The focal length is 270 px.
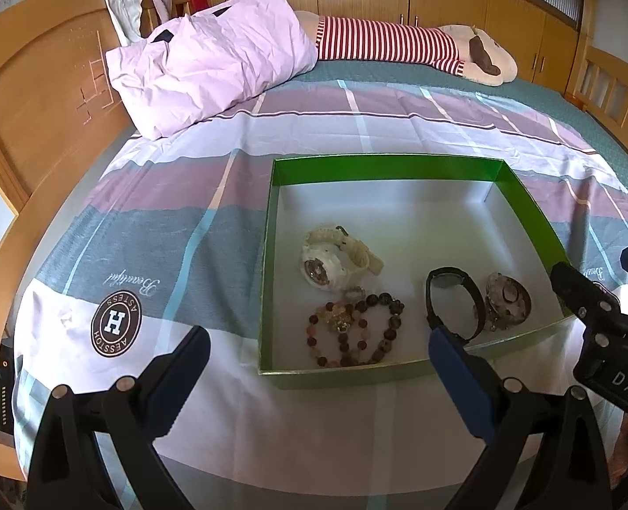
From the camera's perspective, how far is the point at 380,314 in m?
0.234

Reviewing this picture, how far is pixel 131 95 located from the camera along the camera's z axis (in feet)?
1.324

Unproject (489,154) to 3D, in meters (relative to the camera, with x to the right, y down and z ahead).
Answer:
(0.314, -0.180, 0.388)

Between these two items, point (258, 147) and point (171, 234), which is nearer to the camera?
point (171, 234)

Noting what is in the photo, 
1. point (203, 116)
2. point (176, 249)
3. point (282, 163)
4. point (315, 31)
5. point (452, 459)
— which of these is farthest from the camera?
point (315, 31)

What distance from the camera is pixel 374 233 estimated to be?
29.0cm

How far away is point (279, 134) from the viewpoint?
433mm

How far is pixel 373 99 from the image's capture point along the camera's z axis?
51.6 centimetres

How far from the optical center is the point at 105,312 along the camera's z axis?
0.798 ft

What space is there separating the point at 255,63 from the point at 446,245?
56.0 centimetres

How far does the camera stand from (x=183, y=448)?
6.53 inches

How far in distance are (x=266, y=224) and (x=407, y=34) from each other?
95.2 centimetres

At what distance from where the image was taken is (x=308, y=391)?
198 mm

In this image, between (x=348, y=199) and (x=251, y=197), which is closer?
(x=348, y=199)

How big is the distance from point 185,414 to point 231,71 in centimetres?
60.5

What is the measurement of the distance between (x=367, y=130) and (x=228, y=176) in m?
0.248

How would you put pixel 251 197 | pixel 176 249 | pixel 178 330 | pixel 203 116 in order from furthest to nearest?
pixel 203 116, pixel 251 197, pixel 176 249, pixel 178 330

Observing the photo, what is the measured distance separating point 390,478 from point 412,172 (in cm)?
29.7

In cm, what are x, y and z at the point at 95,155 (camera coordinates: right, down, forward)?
(-48.3, -21.6, 42.2)

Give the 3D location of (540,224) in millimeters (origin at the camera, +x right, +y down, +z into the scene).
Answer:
(236, -31, 209)

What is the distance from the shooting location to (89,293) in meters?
0.258

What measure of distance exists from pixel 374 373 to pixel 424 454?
0.097 meters

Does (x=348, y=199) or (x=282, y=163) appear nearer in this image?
(x=282, y=163)
